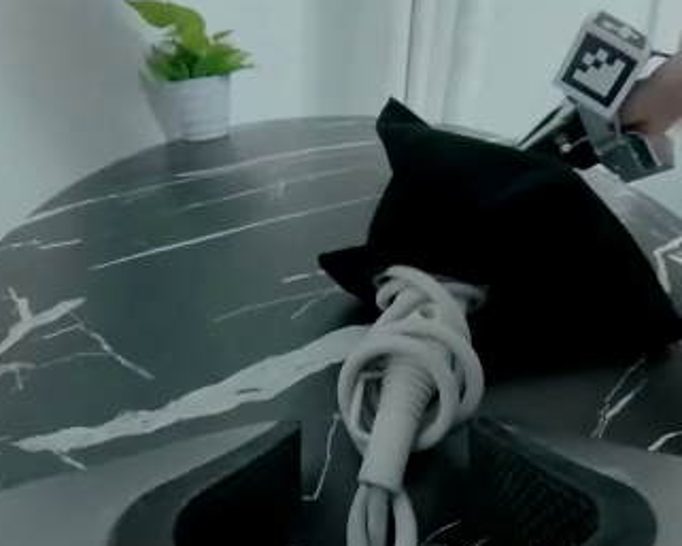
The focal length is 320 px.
Depth comparison between point (103, 368) and point (570, 411): which is farther? Answer: point (103, 368)
does point (190, 400) sit closer to the lens than point (130, 306) does
(Y/N) Answer: Y
Estimate the distance that separates point (130, 306) and point (109, 60). In cm, please. Round it. Answer: 42
For point (551, 92) and point (109, 60), which is farther from the camera? Answer: point (551, 92)
Estimate how far from the lens point (447, 404) is. In cm, please. Round it. Answer: 9
How far are point (551, 92) and point (570, 411) from each other? In cm, please. Round it. Answer: 100
I'm wondering how far point (447, 404) is from point (103, 368). In cm, please. Round it. Answer: 17
